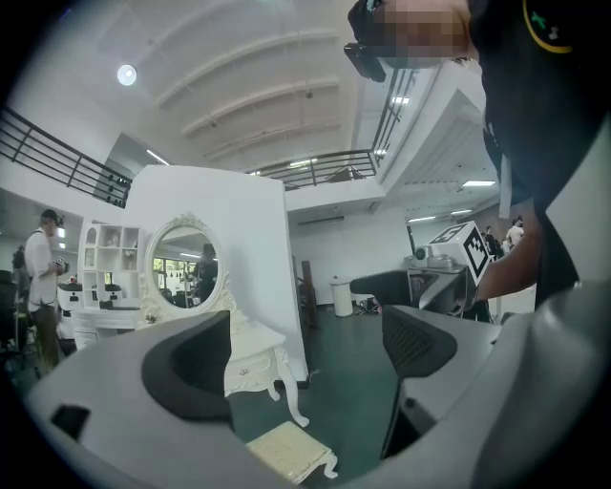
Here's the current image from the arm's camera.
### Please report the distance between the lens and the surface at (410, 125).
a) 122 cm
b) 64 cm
a

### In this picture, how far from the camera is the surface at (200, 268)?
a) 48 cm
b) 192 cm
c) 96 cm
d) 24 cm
c

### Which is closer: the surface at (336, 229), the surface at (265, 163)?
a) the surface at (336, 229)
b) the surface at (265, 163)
a

